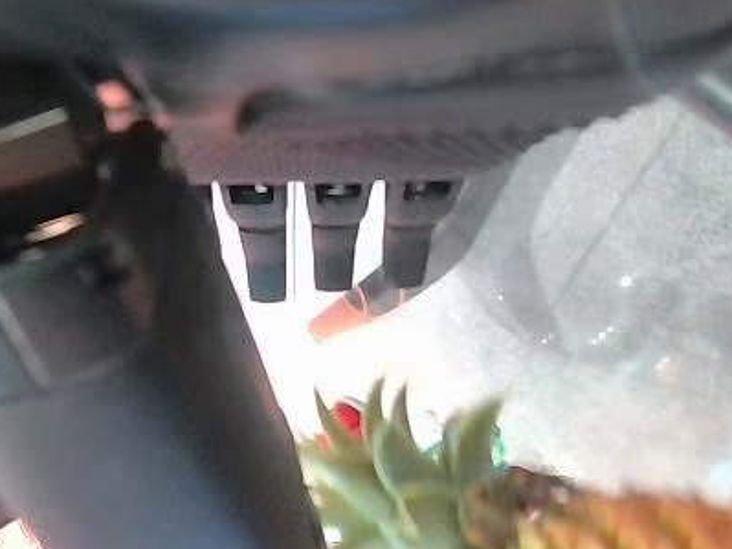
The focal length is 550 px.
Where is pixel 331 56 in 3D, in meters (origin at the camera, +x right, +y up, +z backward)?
(-0.004, 0.021, -0.056)

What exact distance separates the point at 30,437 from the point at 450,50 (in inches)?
2.36

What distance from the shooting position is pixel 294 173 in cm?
8.0

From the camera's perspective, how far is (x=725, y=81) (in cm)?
28.2

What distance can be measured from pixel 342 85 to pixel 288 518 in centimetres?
6.1

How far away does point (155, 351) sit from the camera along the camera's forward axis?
2.25 inches

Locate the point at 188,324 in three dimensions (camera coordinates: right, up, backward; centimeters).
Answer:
(-2.1, -0.6, -6.1)

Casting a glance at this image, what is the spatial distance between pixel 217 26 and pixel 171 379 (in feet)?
0.12

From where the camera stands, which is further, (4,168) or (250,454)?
(250,454)

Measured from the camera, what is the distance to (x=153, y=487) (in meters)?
0.06

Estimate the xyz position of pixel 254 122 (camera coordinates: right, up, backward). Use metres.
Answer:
(-0.013, 0.017, -0.063)

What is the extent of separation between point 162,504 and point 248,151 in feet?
0.15

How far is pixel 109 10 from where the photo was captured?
4.7 centimetres

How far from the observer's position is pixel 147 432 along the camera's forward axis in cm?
5.9

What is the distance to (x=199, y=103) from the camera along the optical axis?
0.194 feet

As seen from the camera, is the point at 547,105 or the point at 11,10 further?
the point at 547,105

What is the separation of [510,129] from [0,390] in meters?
0.06

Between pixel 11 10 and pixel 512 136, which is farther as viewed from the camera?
pixel 512 136

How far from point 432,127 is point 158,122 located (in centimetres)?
3.1

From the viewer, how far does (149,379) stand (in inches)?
2.25

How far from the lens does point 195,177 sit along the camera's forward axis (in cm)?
7.7
